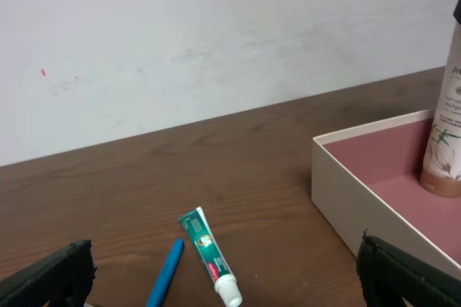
### Give the horizontal offset in the image from the fingertips to the tube at (194, 222). (Unit: inches) Tell me briefly.
Around 1.2in left.

### Give the horizontal offset in the image from the fingertips to the Pantene bottle at (459, 137). (Unit: inches) Tell me briefly.
Around 9.7in right.

### How far forward is the tube at (194, 222), measured from the fingertips along where the gripper points in inches? Tell me briefly.
7.6in in the pointing direction.

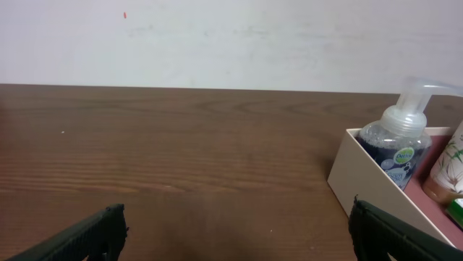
### Give the horizontal offset in the image from the fingertips to the Pantene bottle at (443, 187). (Unit: inches) Tell me briefly.
Around 10.8in right.

### How far forward is the Pantene bottle at (443, 187), measured from the fingertips along where the gripper points in inches? Tell me briefly.
6.7in in the pointing direction.

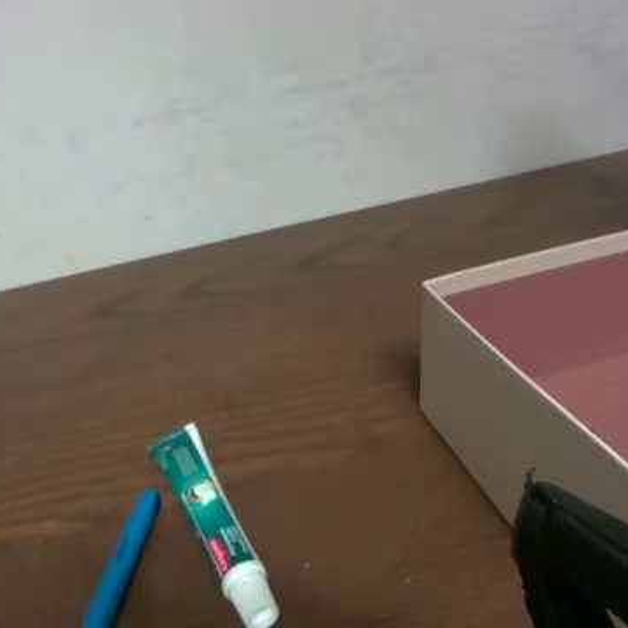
### Give the horizontal offset in the image from the fingertips to the tube at (180, 454). (Unit: inches) Tell me briefly.
Around 1.2in left.

### How far forward is the tube at (180, 454), measured from the fingertips along where the gripper points in inches? Tell me briefly.
7.6in in the pointing direction.

